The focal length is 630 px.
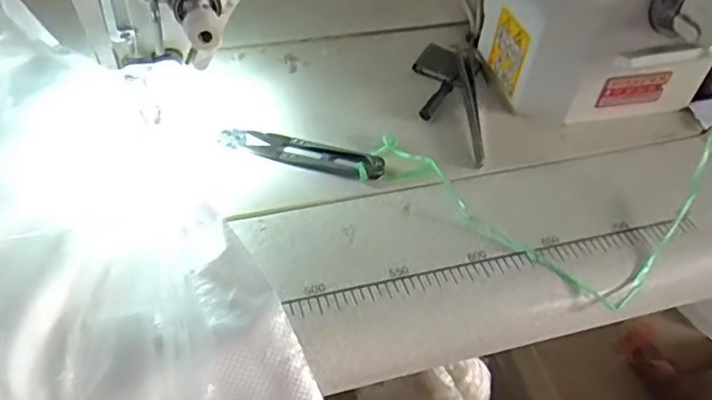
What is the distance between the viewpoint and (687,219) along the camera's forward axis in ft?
1.303

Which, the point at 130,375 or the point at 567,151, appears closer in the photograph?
the point at 130,375

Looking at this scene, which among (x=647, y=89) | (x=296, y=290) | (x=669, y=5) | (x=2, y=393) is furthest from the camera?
(x=647, y=89)

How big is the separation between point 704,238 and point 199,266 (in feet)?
1.010

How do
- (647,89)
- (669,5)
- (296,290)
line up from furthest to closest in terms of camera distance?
(647,89)
(669,5)
(296,290)

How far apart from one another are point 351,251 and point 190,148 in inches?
5.36

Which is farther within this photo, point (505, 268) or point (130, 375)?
point (505, 268)

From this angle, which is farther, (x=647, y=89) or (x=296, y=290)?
(x=647, y=89)

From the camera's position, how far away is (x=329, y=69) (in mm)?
487

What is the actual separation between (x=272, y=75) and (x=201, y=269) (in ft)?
0.607

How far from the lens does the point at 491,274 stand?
1.209 feet

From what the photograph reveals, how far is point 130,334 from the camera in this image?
0.317 meters

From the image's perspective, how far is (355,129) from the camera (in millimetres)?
452

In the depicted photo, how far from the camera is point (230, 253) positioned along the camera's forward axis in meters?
0.346

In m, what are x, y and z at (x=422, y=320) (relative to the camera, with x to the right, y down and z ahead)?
(0.037, 0.067, 0.355)

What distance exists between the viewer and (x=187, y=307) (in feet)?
1.078

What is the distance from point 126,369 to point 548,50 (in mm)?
319

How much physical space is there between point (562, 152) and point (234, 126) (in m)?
0.233

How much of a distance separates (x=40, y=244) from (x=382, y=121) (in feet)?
0.779

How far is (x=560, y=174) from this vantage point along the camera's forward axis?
1.356 ft

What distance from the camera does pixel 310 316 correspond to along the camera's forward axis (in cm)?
34.1

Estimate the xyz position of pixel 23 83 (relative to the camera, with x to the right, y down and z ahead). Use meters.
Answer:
(-0.229, -0.081, 0.437)

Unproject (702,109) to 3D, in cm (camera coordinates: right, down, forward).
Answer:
(25.7, -6.7, 47.0)
